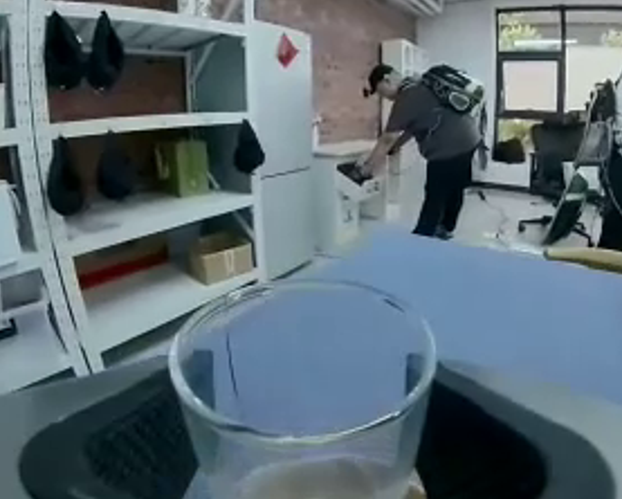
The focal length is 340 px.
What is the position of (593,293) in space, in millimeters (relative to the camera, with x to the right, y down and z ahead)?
(392, 75, 398)

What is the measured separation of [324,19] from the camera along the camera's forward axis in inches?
106.65

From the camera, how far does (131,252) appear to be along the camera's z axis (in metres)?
1.836

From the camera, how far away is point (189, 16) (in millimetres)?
1168

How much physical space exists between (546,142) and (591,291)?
2.915m

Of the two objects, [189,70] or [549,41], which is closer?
[189,70]

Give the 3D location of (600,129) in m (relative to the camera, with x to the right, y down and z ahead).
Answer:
(1.291, -0.481, 1.165)

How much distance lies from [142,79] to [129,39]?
325mm

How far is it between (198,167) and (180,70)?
2.313 ft

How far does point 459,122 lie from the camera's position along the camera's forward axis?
6.851ft

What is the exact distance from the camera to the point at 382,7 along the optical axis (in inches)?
134.58

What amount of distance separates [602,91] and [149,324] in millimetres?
2300

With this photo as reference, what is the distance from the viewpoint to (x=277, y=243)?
2044mm

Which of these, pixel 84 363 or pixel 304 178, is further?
pixel 304 178

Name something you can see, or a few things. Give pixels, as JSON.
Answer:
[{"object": "clear glass", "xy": [304, 448]}]

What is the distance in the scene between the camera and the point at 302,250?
7.467 ft

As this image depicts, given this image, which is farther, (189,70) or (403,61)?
(403,61)

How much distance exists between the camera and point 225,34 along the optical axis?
4.624 ft
